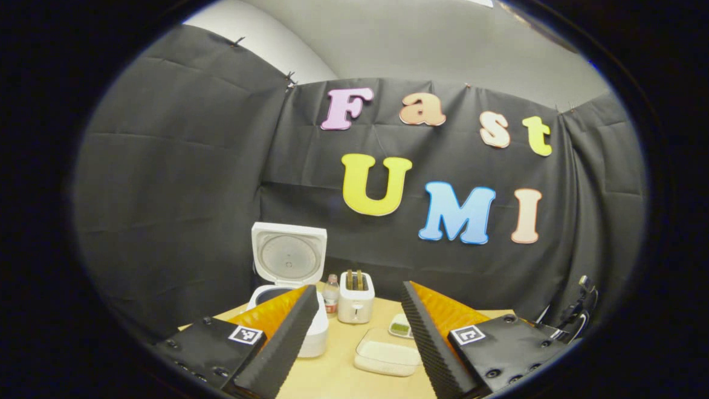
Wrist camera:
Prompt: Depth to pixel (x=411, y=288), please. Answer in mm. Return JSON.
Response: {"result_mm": 131}

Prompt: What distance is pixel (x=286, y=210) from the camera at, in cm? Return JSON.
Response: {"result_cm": 109.0}

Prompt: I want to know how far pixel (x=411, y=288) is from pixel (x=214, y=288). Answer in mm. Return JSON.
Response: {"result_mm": 1132}

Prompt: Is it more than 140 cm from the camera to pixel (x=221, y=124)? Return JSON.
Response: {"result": false}

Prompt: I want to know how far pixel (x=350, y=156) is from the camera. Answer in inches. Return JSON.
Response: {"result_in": 39.7}

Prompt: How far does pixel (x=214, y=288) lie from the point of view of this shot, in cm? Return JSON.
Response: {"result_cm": 75.1}

